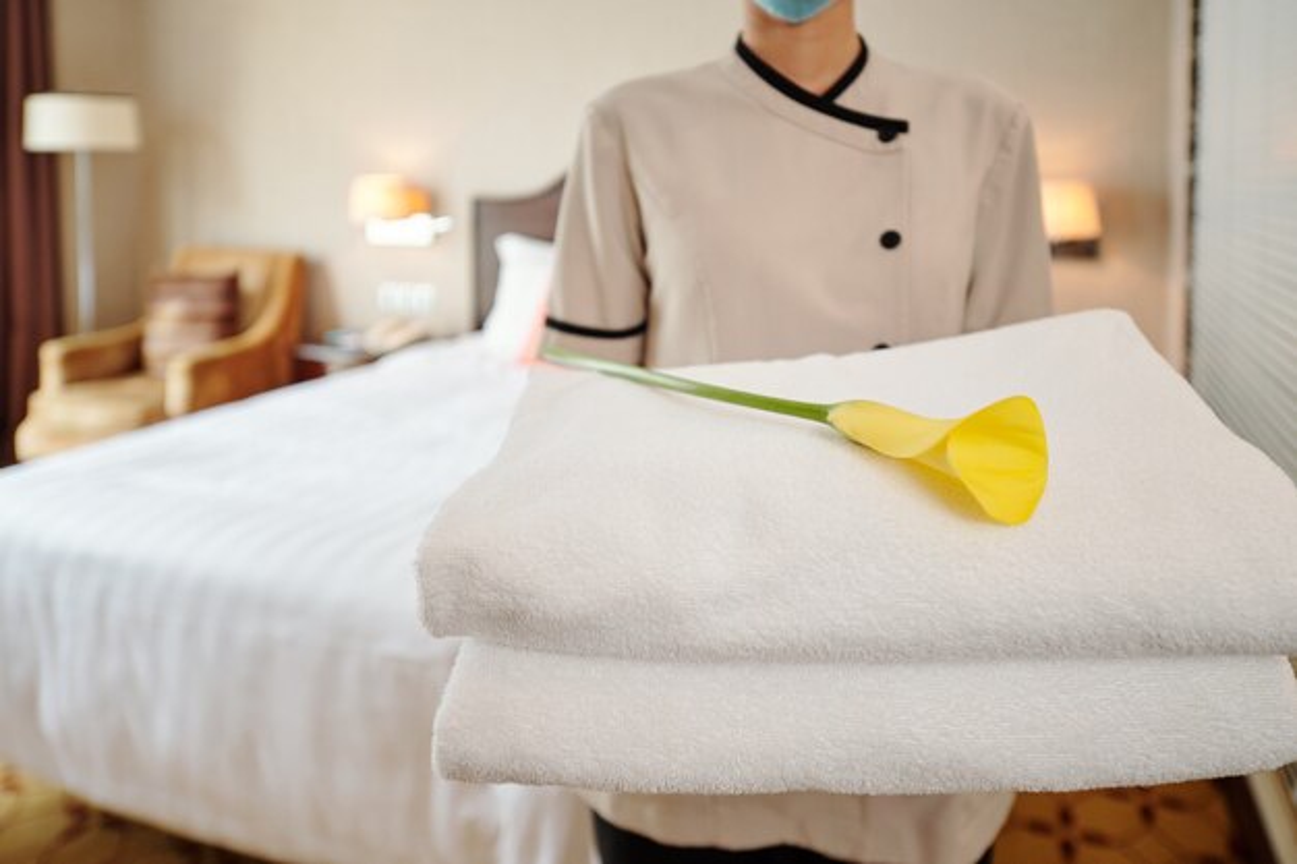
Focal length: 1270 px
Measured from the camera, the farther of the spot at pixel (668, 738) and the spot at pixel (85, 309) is the spot at pixel (85, 309).
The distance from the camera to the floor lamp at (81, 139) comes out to 389 centimeters.
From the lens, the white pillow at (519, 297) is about 354 centimeters away.
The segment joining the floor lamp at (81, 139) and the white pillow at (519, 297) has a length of 151 centimeters.
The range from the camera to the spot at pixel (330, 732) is 184 centimeters.
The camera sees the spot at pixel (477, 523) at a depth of 105 centimeters.
